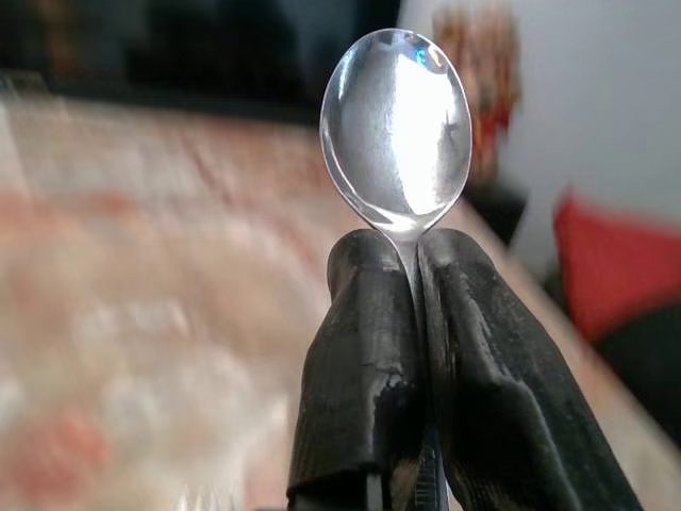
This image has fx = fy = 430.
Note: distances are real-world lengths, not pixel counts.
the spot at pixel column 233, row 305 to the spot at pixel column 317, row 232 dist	16.3 cm
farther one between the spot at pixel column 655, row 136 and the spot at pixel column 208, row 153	the spot at pixel column 655, row 136
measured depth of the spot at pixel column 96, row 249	36.1 cm
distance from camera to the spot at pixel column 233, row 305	32.5 cm
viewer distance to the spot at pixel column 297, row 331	31.0 cm
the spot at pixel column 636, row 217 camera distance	85.2 cm
